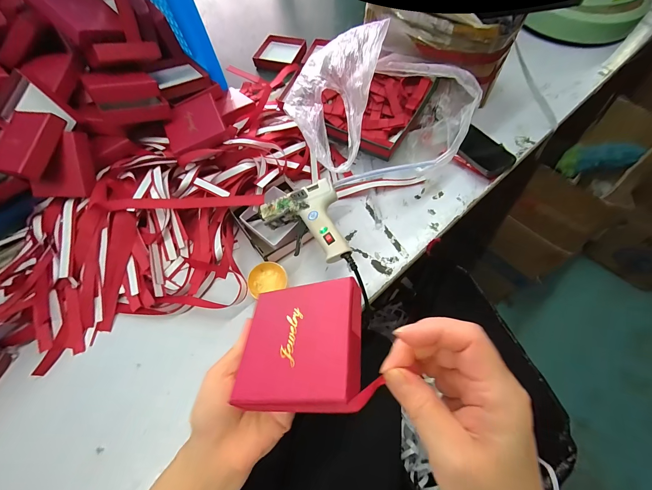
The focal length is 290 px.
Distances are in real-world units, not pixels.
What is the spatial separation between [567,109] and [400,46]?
33.8 cm

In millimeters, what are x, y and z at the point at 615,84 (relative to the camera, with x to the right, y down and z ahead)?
(1200, -664, 1185)

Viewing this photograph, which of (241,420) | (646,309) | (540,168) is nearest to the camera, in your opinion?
(241,420)

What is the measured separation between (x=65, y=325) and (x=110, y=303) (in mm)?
56

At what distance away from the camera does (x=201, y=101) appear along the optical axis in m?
0.47

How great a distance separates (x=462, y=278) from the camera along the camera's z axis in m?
0.72

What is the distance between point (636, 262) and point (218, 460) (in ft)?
4.80

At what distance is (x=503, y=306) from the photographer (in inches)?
42.87

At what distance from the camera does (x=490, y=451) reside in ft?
0.45

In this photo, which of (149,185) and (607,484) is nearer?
(149,185)

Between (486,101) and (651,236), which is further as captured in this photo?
(651,236)

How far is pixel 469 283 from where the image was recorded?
704 mm

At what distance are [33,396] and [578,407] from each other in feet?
4.85

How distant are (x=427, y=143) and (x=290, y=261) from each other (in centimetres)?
28.2

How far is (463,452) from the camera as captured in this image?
142mm

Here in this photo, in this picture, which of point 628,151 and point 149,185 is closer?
point 149,185

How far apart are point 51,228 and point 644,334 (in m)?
1.70

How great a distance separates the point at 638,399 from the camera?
98.3 centimetres

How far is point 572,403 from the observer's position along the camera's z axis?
40.82 inches

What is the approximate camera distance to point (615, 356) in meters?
1.04

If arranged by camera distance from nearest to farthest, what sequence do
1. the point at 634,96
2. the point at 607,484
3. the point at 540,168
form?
the point at 540,168, the point at 607,484, the point at 634,96

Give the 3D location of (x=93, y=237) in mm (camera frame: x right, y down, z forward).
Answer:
(-331, -11, 406)

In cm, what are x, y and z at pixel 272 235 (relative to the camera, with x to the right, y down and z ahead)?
(-8.1, -1.4, 43.2)
